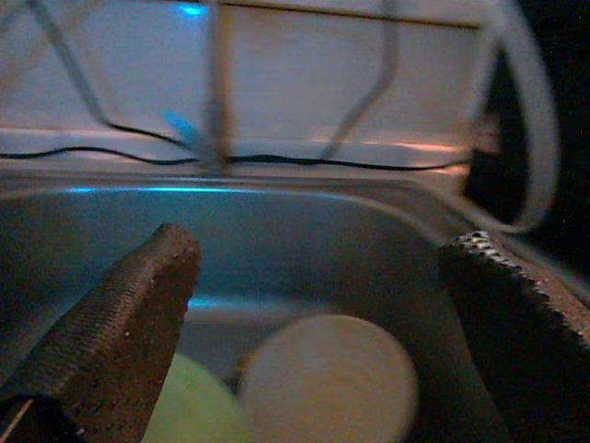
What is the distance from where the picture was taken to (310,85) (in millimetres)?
471

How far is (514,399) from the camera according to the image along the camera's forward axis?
0.070m

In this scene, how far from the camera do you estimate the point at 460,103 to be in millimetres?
491

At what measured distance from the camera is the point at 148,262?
0.073m

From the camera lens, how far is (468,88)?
482mm

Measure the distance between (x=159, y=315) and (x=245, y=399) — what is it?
0.319m

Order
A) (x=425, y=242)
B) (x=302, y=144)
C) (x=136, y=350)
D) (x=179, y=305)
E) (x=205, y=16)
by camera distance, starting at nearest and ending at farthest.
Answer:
(x=136, y=350) < (x=179, y=305) < (x=425, y=242) < (x=205, y=16) < (x=302, y=144)

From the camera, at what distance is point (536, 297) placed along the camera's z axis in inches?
2.60

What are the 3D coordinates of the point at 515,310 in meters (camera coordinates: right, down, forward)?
(0.043, 0.019, 0.070)

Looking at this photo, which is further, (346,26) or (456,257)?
(346,26)

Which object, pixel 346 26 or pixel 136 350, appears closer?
pixel 136 350

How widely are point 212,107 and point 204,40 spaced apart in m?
0.081

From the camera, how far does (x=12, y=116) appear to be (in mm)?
462

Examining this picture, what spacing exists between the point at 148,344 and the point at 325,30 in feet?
1.473

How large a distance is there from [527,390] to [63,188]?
45.2 centimetres

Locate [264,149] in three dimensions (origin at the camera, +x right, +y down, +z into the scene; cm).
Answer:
(-3.8, -8.6, 49.8)

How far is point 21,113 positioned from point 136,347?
0.527 metres

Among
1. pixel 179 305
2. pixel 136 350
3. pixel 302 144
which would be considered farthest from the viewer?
pixel 302 144

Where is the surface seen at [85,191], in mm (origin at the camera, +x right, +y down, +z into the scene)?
(-229, -24, 407)

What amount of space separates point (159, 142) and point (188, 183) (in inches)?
3.58

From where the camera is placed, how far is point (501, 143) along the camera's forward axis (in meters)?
0.361

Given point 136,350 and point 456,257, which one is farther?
point 456,257

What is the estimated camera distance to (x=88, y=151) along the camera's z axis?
47.6 centimetres
